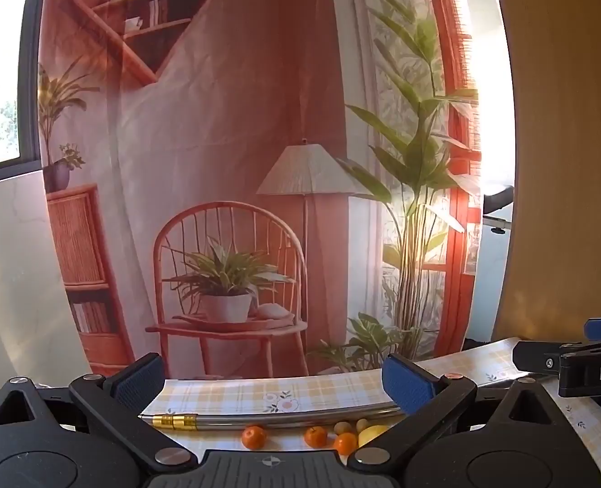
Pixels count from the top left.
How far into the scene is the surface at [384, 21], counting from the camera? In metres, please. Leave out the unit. 0.70
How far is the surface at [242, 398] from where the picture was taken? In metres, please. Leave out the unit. 0.57
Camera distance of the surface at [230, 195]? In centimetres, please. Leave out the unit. 80
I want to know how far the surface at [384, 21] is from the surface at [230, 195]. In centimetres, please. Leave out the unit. 60
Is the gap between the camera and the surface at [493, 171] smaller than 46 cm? No.
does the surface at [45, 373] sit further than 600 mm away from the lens Yes.
